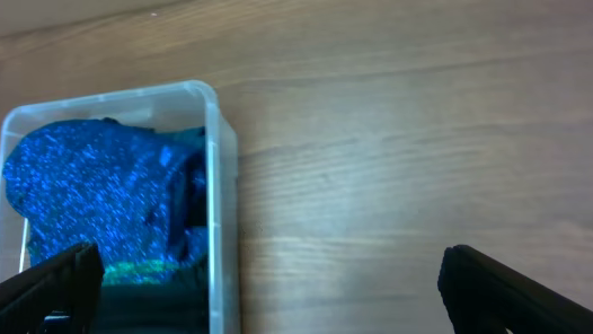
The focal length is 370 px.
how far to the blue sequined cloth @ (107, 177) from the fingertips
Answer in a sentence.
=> The gap from the gripper tips to the blue sequined cloth is around 0.323 m.
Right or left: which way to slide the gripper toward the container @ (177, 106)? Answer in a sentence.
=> To grasp the container, the jaws have to slide left.
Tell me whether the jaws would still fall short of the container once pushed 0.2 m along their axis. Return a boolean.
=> True
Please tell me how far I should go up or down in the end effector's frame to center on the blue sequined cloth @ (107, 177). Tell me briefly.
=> It's 0.128 m down in the gripper's frame.
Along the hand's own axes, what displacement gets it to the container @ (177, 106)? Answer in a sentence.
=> The gripper should go 0.112 m left, 0.083 m down and 0.329 m forward.
